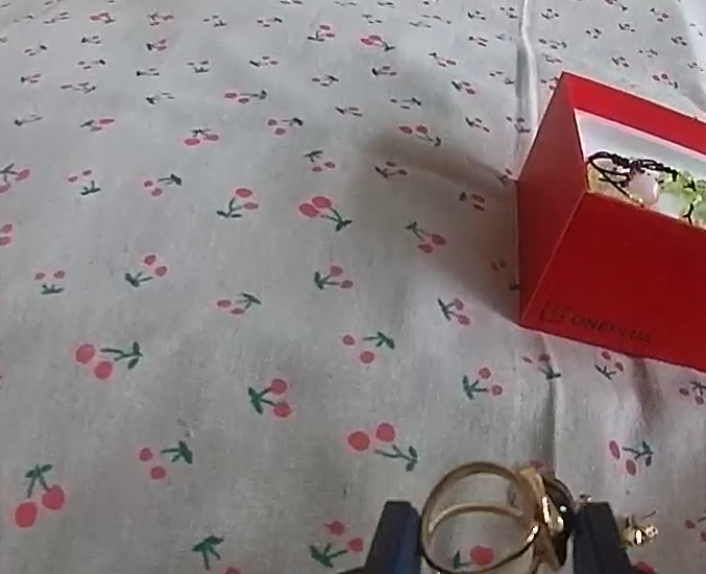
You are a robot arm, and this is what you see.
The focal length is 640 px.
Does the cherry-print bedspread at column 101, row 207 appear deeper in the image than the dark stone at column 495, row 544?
yes
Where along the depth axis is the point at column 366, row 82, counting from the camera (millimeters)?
I'd estimate 298 millimeters.
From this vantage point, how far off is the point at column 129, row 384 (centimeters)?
The depth is 16.4 centimeters.
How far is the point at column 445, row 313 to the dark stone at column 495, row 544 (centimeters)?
Best guess: 7.5 centimeters.
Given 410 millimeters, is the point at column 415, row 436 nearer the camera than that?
yes
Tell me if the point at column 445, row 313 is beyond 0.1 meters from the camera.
yes
